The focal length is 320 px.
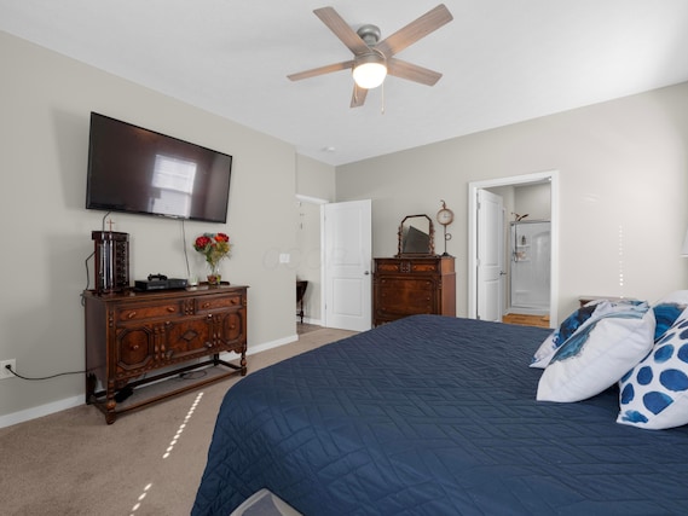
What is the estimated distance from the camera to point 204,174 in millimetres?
3229

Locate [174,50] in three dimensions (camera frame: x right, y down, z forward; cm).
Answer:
(-128, -158, 242)

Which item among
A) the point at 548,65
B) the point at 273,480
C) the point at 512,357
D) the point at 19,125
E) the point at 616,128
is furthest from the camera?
the point at 616,128

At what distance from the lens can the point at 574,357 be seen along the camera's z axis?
110cm

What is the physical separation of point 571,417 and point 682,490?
0.31 m

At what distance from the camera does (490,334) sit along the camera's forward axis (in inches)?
77.2

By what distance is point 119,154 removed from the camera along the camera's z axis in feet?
8.47

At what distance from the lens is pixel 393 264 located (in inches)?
168

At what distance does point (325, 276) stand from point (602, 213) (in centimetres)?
363

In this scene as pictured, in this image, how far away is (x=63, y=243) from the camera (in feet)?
8.04

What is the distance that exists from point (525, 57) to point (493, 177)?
1.65 meters

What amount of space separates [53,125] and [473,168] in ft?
14.0

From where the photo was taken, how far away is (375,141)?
4.40 metres

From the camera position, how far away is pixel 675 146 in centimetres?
306

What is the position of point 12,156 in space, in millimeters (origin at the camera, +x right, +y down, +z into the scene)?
(-2343, -718, 2233)

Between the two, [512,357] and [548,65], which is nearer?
[512,357]

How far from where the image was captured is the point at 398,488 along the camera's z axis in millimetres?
784

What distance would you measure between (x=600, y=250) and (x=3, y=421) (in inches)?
210

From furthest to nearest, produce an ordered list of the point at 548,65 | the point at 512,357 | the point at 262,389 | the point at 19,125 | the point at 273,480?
the point at 548,65, the point at 19,125, the point at 512,357, the point at 262,389, the point at 273,480

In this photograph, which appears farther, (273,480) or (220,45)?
(220,45)

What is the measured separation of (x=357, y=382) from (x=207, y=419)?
1647 mm

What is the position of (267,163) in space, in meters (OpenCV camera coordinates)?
(-0.97, -1.19, 4.05)

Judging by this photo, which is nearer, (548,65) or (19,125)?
(19,125)
